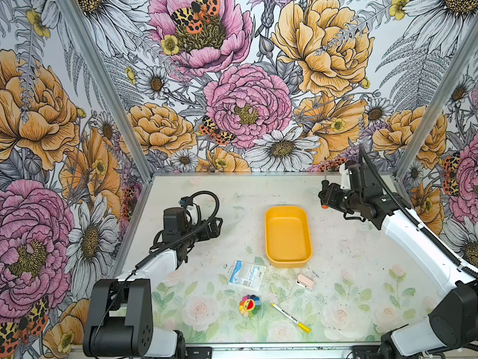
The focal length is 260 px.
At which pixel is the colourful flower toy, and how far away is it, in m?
(249, 305), 0.842 m
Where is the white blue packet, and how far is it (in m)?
(247, 275), 0.914 m
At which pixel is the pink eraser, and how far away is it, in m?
(306, 282), 0.878 m
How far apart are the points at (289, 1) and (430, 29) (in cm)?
45.0
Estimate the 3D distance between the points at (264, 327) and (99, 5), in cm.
107.3
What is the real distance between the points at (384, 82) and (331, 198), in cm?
53.0
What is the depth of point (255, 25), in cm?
81.5
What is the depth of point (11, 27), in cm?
59.5
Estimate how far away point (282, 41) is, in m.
0.851
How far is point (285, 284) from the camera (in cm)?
90.4
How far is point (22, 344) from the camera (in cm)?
62.1
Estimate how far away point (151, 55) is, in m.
0.878
